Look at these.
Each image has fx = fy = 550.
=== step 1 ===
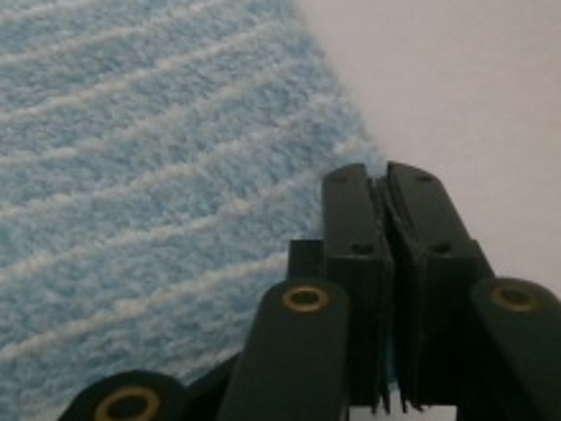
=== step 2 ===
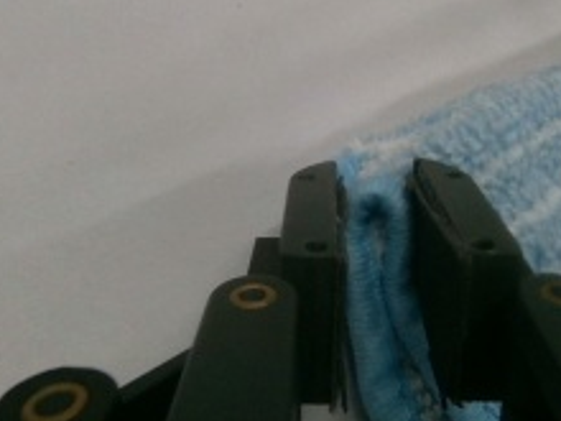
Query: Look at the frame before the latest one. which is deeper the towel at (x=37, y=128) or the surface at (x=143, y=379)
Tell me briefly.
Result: That's the towel at (x=37, y=128).
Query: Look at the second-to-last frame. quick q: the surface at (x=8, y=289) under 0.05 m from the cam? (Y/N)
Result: N.
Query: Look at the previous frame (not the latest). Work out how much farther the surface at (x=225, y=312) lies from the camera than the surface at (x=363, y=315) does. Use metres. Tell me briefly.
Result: 0.032 m.
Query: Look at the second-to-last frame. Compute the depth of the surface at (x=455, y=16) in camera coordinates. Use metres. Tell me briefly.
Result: The depth is 0.170 m.
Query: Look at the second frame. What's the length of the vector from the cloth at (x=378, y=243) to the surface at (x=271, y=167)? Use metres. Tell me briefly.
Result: It's about 0.034 m.
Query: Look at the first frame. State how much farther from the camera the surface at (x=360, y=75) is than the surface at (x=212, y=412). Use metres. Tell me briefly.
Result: Approximately 0.091 m.
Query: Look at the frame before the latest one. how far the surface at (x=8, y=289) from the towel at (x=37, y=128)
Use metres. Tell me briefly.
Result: Straight line: 0.043 m.
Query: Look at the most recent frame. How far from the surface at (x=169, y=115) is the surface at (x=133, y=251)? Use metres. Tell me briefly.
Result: Best guess: 0.030 m.
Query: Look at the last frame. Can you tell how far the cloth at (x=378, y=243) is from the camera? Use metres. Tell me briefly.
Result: Its depth is about 0.093 m.
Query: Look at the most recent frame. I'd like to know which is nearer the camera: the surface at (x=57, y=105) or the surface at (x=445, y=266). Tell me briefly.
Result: The surface at (x=445, y=266) sits closer.
